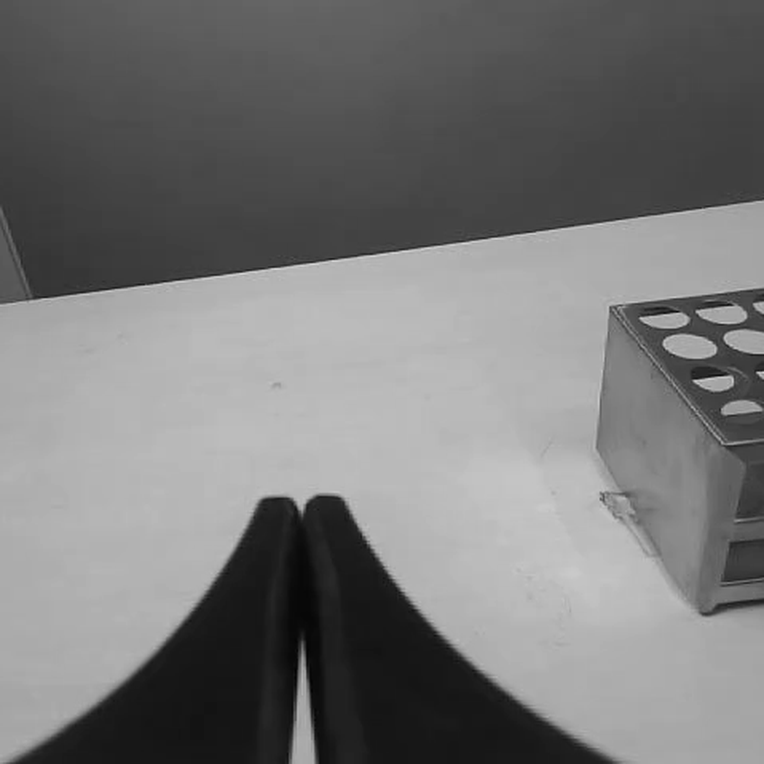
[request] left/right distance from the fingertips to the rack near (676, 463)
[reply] 0.163 m right
